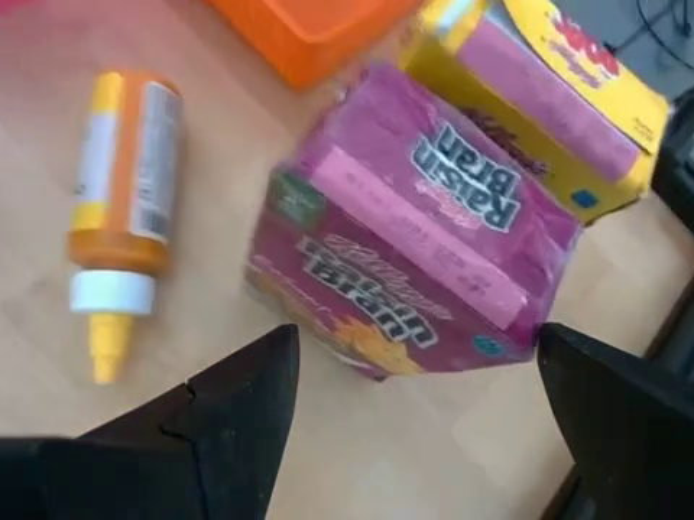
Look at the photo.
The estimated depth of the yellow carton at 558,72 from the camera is 11 cm.
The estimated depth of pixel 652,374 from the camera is 7 cm.
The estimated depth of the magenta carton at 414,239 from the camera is 10 cm.
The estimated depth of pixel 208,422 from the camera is 6 cm.
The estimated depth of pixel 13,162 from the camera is 20 cm.
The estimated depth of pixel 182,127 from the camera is 22 cm.
